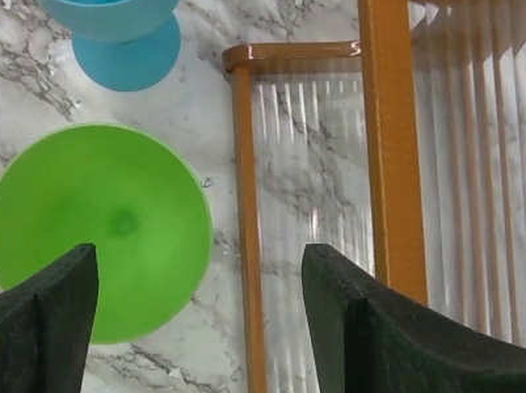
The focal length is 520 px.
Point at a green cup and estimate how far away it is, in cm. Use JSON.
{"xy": [106, 186], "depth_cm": 27.4}
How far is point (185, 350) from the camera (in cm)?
35.7
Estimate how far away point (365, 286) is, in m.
0.106
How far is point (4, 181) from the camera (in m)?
0.190
